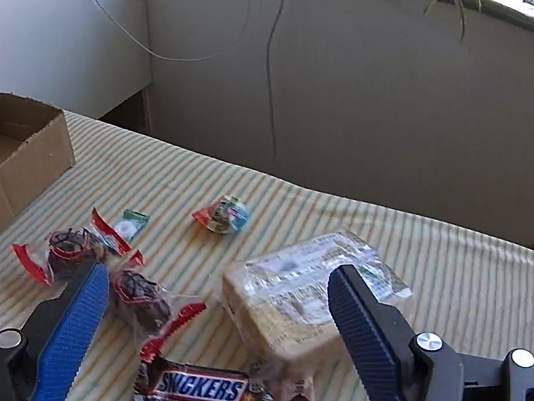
How wide is the small red-green candy, for grasping purposes?
A. 4 cm B. 8 cm
A.
